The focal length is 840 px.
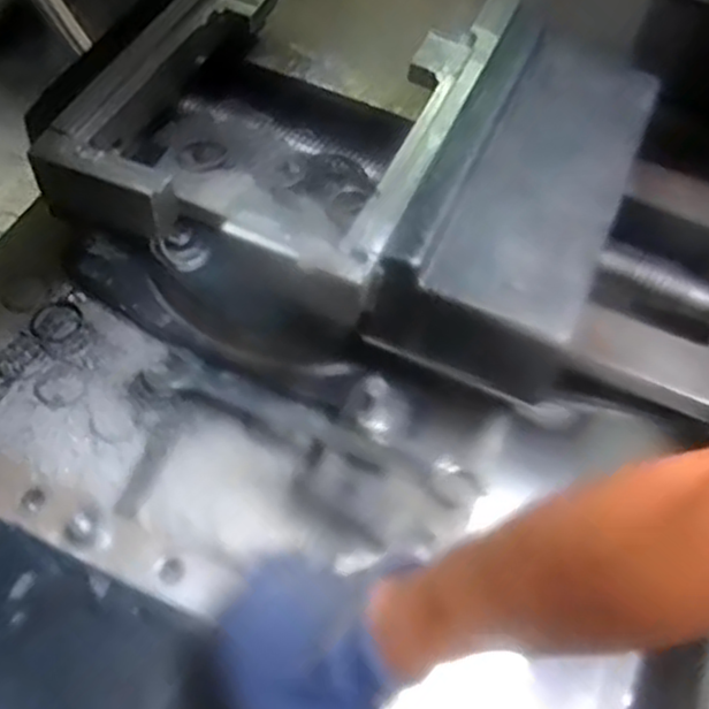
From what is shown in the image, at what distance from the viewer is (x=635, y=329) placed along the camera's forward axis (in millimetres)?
604

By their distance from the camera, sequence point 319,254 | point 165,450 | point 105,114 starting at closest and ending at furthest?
1. point 319,254
2. point 105,114
3. point 165,450

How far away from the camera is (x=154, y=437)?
68.9cm

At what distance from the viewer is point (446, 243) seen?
569mm

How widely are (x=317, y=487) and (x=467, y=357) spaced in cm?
14.8

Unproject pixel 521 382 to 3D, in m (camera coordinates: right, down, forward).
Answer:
(0.124, 0.020, 0.628)

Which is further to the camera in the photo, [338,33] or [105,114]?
[338,33]

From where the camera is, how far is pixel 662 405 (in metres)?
0.627

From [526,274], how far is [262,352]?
0.829ft

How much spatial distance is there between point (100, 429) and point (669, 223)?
0.500 metres

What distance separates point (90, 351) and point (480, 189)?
1.194 ft

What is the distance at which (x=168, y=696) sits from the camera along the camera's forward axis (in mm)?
551

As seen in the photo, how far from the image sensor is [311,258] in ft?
1.791

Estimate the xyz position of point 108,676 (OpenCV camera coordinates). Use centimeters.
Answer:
(-15.6, 20.3, 55.0)

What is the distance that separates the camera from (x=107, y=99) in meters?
0.610

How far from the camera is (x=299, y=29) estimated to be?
1177mm

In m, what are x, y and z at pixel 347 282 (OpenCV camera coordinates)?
(-0.005, -0.047, 0.542)

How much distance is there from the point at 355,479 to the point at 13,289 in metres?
0.361

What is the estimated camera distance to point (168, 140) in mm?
714

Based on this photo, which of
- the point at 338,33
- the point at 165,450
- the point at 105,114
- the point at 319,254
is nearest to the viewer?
the point at 319,254

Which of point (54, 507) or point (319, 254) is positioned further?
point (54, 507)

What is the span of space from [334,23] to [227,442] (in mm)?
752

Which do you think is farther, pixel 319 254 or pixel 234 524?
pixel 234 524
